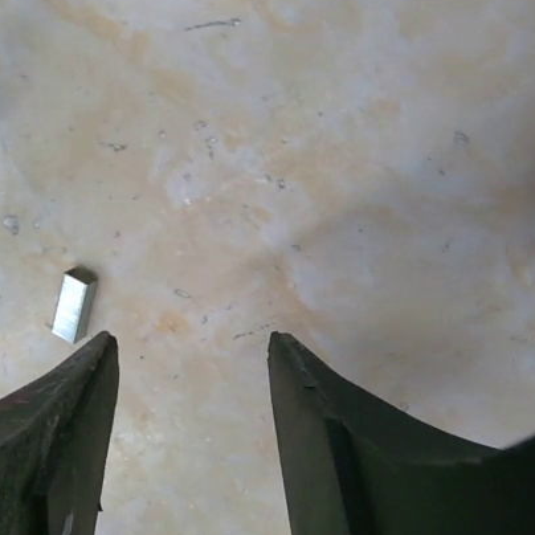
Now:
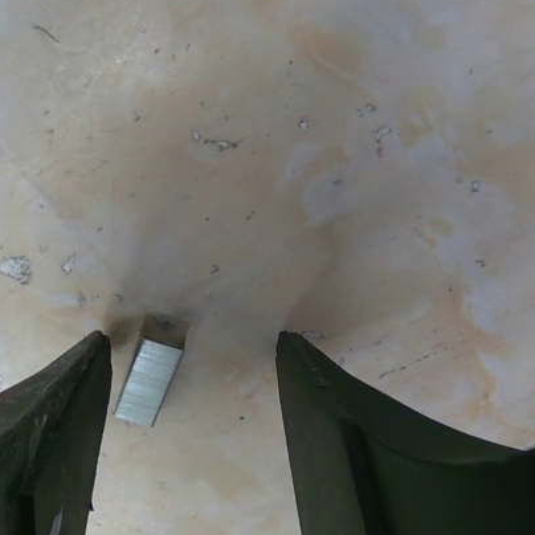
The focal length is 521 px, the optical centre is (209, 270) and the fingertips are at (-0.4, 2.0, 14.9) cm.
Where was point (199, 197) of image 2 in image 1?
[106, 183]
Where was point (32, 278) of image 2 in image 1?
[18, 231]
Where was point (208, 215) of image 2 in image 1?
[111, 195]
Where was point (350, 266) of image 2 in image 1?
[202, 241]
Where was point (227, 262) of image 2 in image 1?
[124, 230]
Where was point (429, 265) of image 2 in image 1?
[258, 246]
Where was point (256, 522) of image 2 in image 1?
[158, 457]
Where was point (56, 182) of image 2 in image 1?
[31, 168]
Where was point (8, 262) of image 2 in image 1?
[7, 219]
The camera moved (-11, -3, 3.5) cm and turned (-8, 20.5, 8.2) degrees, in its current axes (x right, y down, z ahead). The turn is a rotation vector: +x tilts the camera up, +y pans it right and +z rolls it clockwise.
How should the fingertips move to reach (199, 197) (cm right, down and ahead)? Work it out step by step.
Same point in image 1: (106, 183)
Lens distortion: small
With the camera's turn undone = (106, 183) rotated by (8, -20.5, -8.2) degrees = (-141, 119)
Disparity in x = -141 - 199 = -340 px
Pixels from centre = -141 - 209 = -350 px
Depth = (focal length * move right - pixels from centre * move ahead) / disparity = (521 * (-11) - (-350) * 3.5) / (-340) = (-5731 - (-1225)) / (-340) = -4506 / (-340) = 13.3 cm
Right of the camera = (x - centre x) * depth / focal length = (199 - 209) * 13.3 / 521 = -0.3 cm
Down from the camera = (y - centre y) * depth / focal length = (197 - 270) * 13.3 / 521 = -1.9 cm
Offset = (right, down, depth) - fingertips = (-0.3, -1.9, 13.3) - (-0.4, 2.0, 14.9) = (0.1, -3.9, -1.6) cm
If I closed now, would that point be between the fingertips? no
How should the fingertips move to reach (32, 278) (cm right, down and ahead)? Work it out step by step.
Same point in image 1: (18, 231)
Lens distortion: small
With the camera's turn undone = (18, 231) rotated by (8, -20.5, -8.2) degrees = (-256, 188)
Disparity in x = -256 - 32 = -288 px
Pixels from centre = -256 - 209 = -465 px
Depth = (focal length * move right - pixels from centre * move ahead) / disparity = (521 * (-11) - (-465) * 3.5) / (-288) = (-5731 - (-1627.5)) / (-288) = -4103.5 / (-288) = 14.2 cm
Right of the camera = (x - centre x) * depth / focal length = (32 - 209) * 14.2 / 521 = -4.8 cm
Down from the camera = (y - centre y) * depth / focal length = (278 - 270) * 14.2 / 521 = 0.2 cm
Offset = (right, down, depth) - fingertips = (-4.8, 0.2, 14.2) - (-0.4, 2.0, 14.9) = (-4.4, -1.8, -0.7) cm
If I closed now, would that point be between the fingertips? maybe
